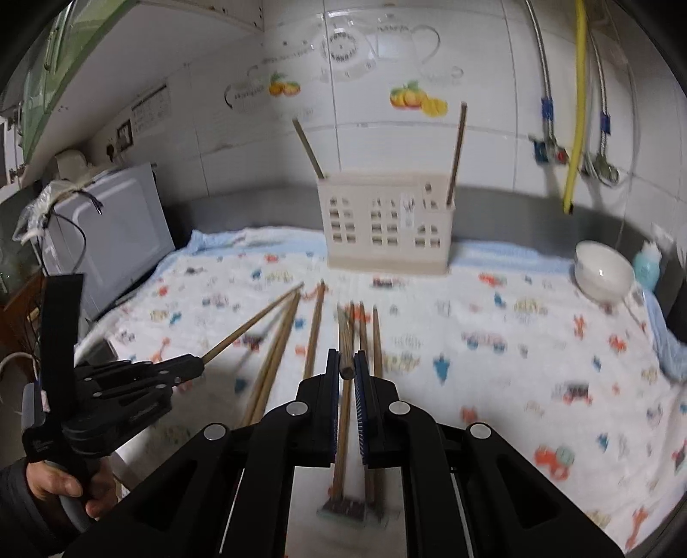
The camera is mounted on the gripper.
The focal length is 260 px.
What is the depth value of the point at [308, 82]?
Roughly 37.0 cm.
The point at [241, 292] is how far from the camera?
39.3 cm from the camera.
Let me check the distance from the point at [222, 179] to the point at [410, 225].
Estimated: 44.2 cm.
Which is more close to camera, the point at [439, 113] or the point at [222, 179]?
That's the point at [439, 113].
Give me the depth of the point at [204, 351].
29.1 cm from the camera.
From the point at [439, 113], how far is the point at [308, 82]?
24.3 cm
